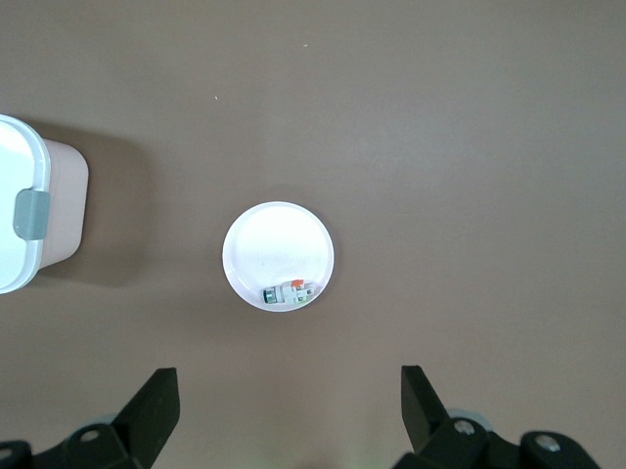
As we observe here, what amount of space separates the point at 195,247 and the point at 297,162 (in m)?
0.226

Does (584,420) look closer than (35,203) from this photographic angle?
No

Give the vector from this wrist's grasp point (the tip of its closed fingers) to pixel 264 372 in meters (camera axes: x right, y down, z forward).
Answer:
(-0.079, 0.182, 0.503)

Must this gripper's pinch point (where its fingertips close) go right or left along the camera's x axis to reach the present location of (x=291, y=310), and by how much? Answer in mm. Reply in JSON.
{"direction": "left", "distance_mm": 29}

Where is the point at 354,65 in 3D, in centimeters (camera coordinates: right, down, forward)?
(6.3, -27.4, 60.6)

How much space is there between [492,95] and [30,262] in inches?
28.47

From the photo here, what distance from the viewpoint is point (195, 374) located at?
2.196ft

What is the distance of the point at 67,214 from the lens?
0.573 meters

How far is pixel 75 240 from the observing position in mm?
617

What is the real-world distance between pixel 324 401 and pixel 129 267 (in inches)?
16.28

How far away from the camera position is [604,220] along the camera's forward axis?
24.61 inches

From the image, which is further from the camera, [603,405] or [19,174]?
[603,405]

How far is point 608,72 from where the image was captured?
1.963 feet

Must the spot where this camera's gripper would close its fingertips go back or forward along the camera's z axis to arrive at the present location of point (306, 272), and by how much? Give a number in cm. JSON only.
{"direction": "forward", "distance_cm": 47.7}

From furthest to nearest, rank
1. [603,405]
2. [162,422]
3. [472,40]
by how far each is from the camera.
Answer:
[603,405], [472,40], [162,422]

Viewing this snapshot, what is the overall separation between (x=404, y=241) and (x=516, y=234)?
7.44 inches

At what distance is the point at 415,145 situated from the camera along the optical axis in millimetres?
618

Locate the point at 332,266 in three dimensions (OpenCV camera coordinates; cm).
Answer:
(2.8, 5.0, 63.3)

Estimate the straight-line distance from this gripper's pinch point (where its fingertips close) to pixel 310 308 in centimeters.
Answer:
49.3

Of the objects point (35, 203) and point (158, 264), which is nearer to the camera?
point (35, 203)

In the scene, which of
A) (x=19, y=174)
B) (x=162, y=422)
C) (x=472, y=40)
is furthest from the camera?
(x=472, y=40)

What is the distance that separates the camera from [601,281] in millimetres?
637

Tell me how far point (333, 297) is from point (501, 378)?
1.083 ft

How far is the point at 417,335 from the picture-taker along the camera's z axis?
65.4cm

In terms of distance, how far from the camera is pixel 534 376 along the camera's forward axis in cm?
65.8

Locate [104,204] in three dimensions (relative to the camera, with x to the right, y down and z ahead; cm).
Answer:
(-35.8, -5.3, 63.8)

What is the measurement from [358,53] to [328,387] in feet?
1.860
